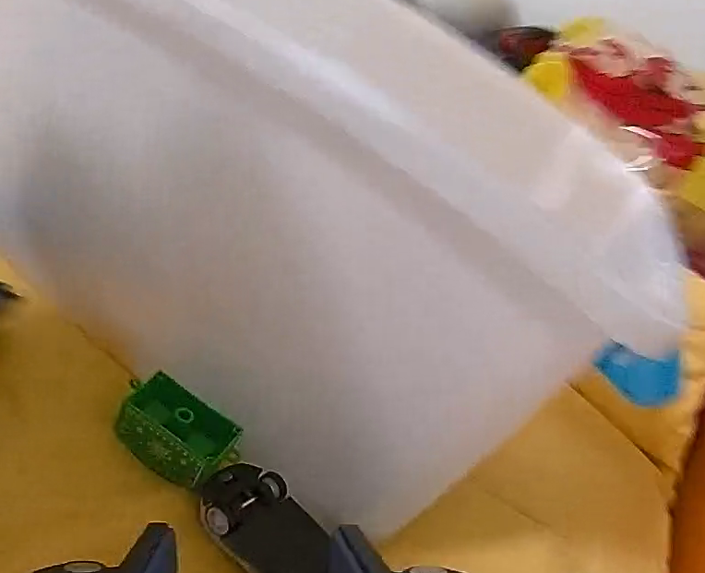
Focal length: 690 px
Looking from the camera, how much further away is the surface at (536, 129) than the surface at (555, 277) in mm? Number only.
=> 150
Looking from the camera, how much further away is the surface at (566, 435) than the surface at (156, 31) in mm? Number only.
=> 168
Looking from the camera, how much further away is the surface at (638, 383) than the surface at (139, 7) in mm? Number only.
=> 29
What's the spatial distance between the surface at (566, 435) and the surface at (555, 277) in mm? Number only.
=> 218
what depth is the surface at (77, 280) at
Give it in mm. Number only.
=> 230
